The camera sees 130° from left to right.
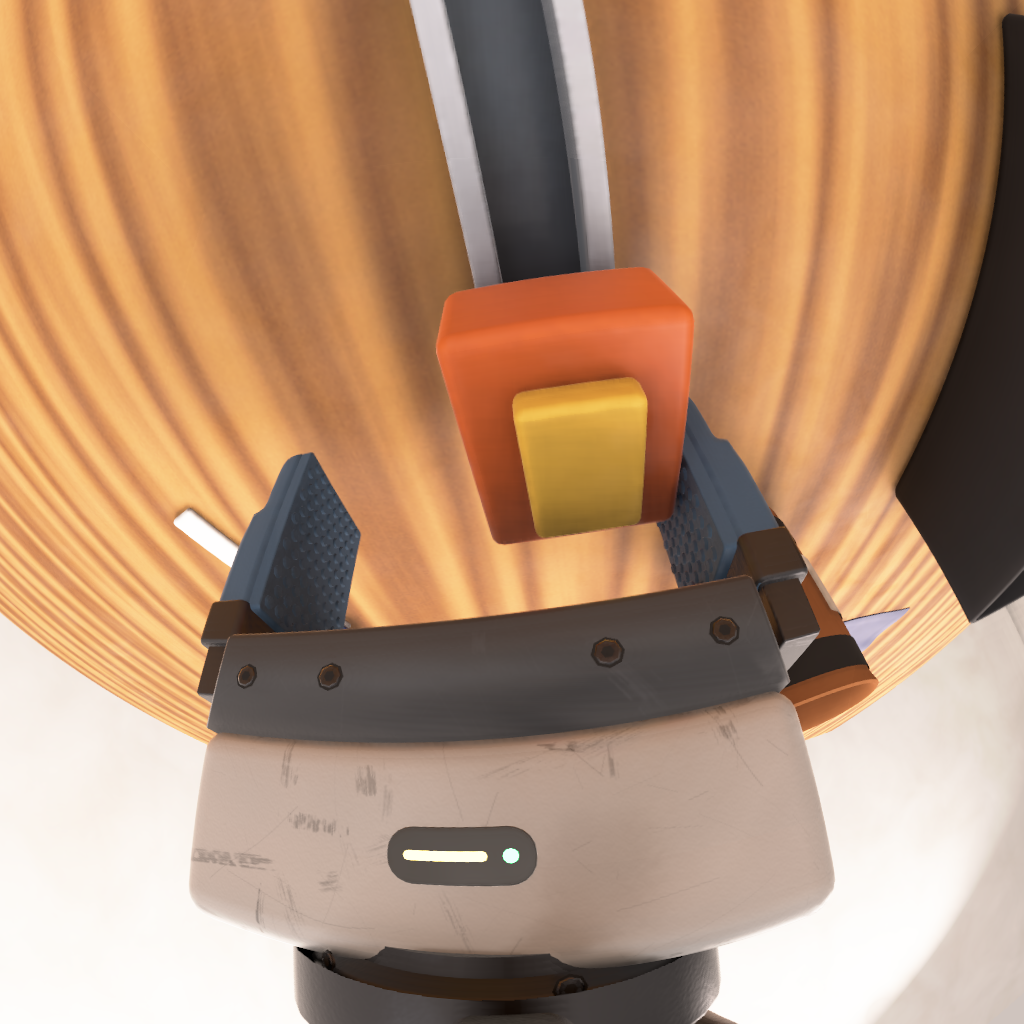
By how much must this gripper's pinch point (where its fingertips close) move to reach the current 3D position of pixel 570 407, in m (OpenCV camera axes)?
(0.016, -0.004, -0.062)

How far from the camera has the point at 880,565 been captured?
10.00 inches

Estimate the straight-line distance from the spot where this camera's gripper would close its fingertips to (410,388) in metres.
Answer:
0.041

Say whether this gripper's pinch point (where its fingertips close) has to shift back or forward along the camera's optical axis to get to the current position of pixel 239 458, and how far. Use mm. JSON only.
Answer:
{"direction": "forward", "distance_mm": 28}

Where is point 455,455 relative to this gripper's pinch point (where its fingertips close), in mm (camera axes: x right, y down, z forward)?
(-14, -9, 35)

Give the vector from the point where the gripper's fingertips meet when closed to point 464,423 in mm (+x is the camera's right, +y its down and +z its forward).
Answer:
(-1, -4, -51)

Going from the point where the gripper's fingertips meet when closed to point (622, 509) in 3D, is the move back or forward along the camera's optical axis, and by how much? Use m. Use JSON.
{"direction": "back", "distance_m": 0.044}

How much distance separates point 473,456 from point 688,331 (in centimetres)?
4.5

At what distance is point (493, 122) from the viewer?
0.076 m

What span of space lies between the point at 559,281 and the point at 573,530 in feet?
0.161

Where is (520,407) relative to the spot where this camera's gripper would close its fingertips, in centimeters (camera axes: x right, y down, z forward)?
(0.9, -0.4, -6.0)

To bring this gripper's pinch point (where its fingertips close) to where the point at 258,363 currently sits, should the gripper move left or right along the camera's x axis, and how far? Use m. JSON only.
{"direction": "left", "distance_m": 0.078}

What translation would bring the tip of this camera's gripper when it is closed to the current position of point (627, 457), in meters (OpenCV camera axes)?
(0.027, 0.003, -0.054)

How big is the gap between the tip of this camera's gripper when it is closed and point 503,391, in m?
0.057

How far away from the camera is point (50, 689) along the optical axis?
57.8cm

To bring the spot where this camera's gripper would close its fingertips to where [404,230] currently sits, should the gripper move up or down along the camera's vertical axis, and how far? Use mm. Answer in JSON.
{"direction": "up", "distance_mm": 65}

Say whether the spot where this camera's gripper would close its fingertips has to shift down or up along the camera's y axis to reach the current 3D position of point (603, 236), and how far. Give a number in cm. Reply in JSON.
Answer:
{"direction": "up", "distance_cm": 4.7}

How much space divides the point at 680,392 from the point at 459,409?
0.040 meters

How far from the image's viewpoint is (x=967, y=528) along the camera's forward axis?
135 mm

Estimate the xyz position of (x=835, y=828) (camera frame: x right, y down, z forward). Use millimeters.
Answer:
(1305, 1277, 1172)
